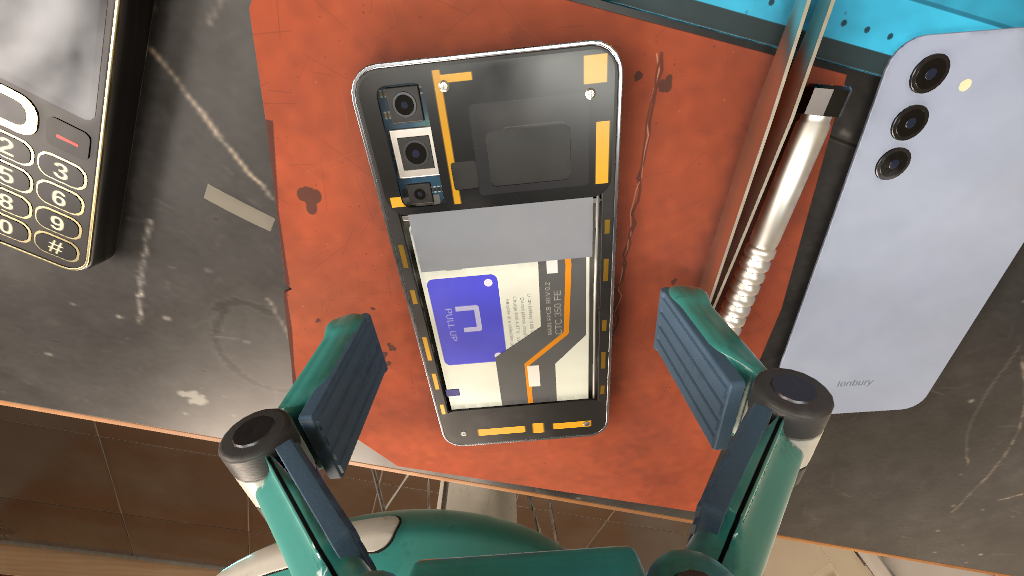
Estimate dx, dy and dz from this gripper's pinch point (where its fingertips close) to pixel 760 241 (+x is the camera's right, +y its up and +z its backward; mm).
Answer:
(87, 31, -5)

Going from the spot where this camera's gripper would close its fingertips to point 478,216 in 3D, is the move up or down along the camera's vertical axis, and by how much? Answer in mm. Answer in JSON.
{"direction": "up", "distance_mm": 38}

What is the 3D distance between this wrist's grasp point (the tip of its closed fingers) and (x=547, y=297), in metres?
0.023

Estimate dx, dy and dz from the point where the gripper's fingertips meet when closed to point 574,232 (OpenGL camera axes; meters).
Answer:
(0.020, 0.033, -0.002)

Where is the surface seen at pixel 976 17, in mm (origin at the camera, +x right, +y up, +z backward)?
(135, 78, -115)

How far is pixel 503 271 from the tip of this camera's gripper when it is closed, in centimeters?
2.4

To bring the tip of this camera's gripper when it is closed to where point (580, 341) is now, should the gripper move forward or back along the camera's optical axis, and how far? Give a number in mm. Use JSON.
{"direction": "forward", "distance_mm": 29}

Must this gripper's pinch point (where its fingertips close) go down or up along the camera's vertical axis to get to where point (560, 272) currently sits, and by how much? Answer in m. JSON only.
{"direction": "up", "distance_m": 0.020}

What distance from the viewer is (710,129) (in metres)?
0.129

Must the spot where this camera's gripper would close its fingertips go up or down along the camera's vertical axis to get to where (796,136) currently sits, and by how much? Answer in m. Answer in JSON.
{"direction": "up", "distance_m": 0.062}

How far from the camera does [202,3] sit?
0.112m

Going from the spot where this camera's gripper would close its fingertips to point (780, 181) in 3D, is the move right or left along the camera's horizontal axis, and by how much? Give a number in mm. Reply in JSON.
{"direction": "right", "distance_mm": 87}

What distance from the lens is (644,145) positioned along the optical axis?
13.2cm

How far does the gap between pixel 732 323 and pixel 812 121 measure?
2.93 inches

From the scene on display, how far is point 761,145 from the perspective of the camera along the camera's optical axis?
0.123 m

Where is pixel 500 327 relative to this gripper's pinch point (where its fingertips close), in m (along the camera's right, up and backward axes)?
(-0.006, -0.002, -0.024)

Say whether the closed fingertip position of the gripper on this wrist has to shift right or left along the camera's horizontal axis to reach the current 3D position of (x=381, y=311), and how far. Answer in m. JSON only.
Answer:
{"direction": "left", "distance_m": 0.055}

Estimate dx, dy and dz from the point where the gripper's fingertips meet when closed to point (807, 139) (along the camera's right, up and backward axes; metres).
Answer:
(0.090, 0.060, 0.013)
